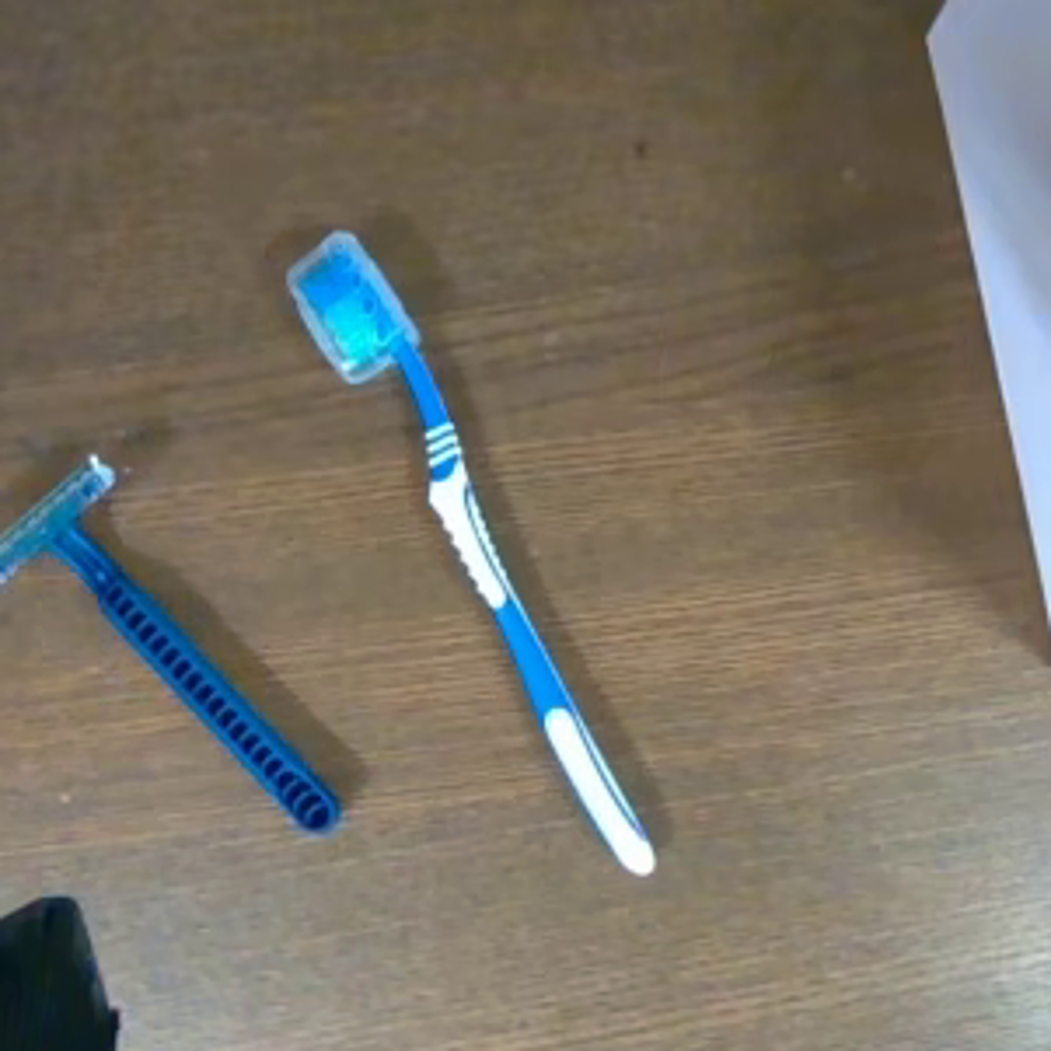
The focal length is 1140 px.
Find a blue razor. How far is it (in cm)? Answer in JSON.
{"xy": [47, 532], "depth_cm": 29.6}
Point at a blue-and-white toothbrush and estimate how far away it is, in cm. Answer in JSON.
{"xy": [350, 305], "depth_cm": 30.2}
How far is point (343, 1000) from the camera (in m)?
0.298
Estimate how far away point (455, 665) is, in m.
0.308
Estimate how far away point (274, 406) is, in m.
0.312
